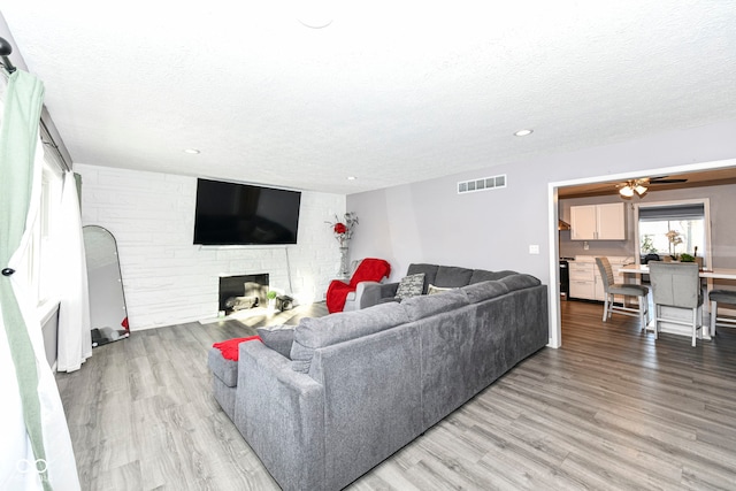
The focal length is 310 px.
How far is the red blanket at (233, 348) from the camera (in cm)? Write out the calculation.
Opposite edges: (213, 348), (259, 336)
Physical size ≈ 36.9 cm
Size in pixels = √((259 − 213)² + (348 − 336)²) = 48 px
Depth = focal length × physical size ÷ size in pixels = 310 × 36.9 ÷ 48 = 238.3 cm
